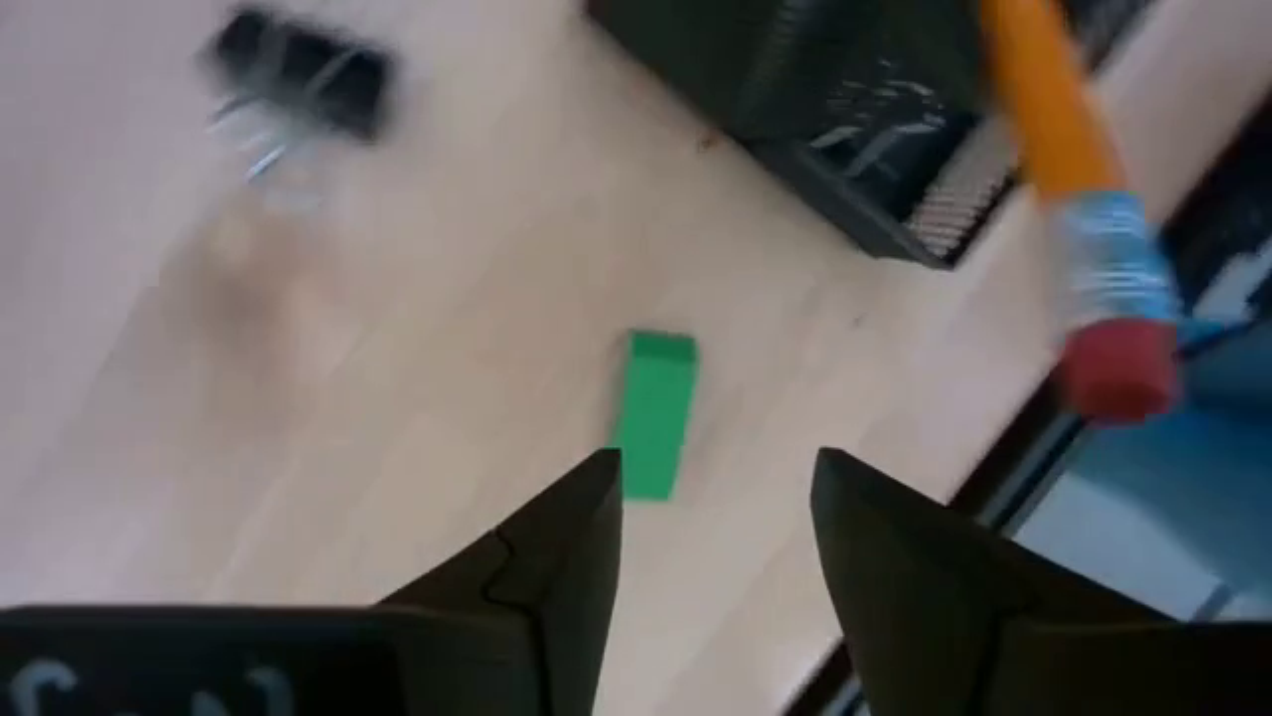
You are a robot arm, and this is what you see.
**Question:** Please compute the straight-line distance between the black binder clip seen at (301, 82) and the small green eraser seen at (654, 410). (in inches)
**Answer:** 4.6

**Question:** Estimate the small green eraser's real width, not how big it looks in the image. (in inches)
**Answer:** 0.8

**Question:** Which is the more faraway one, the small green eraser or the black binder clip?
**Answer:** small green eraser

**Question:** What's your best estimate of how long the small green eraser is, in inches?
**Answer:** 1.9

